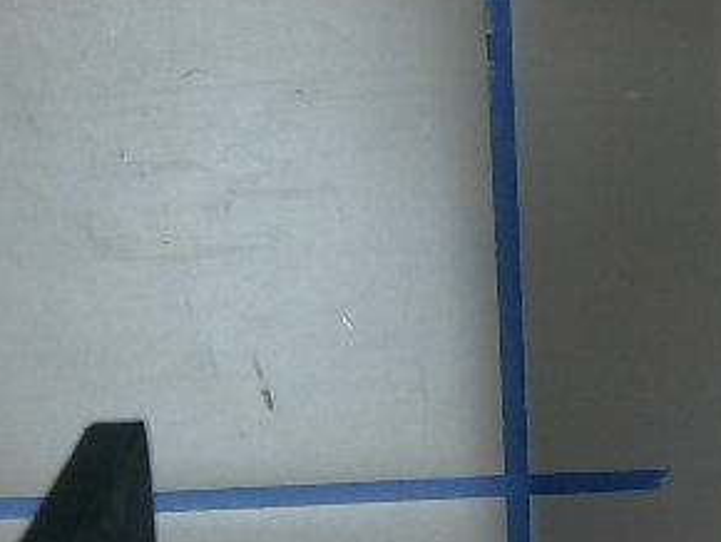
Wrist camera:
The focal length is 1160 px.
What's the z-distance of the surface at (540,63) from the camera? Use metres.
0.44 m
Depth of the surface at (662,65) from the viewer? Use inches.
17 in
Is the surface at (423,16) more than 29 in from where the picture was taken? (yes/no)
No
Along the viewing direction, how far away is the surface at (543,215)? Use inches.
18 in
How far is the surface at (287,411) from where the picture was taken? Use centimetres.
50 cm
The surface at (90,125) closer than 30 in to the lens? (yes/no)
Yes
